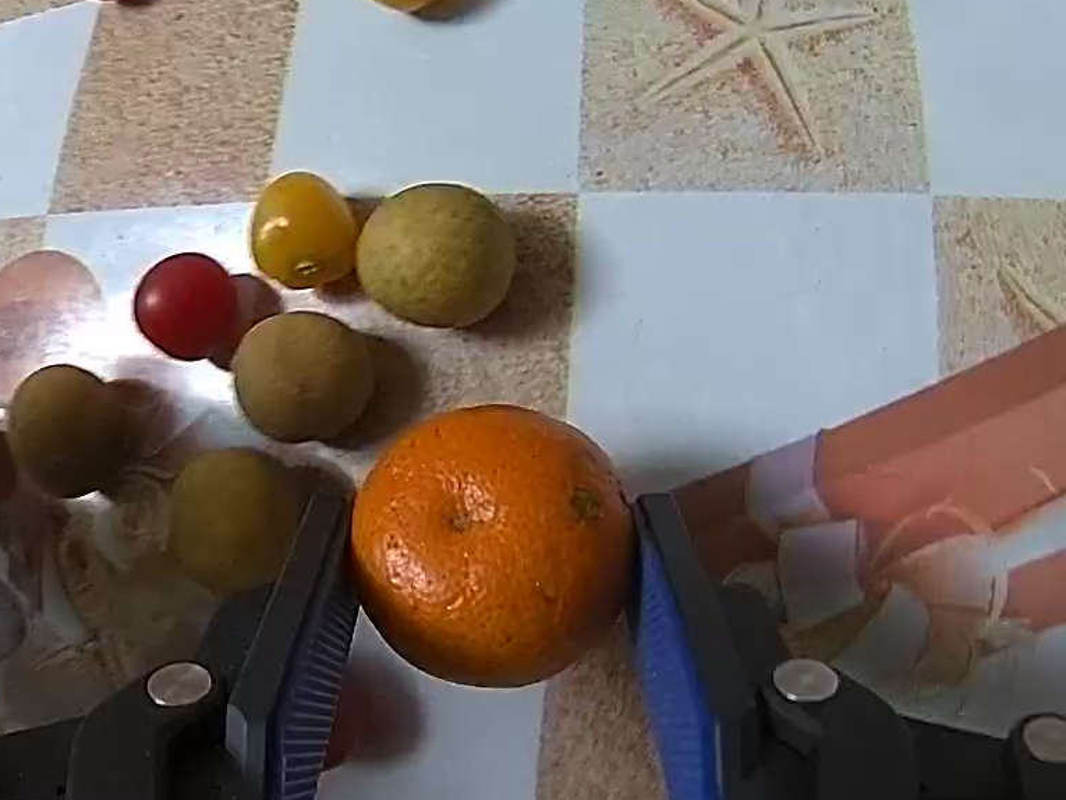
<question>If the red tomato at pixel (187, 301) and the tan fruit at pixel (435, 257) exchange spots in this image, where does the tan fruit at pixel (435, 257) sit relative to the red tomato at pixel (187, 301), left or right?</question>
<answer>Left</answer>
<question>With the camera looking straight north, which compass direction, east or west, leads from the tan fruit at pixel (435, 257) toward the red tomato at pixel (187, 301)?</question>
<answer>West</answer>
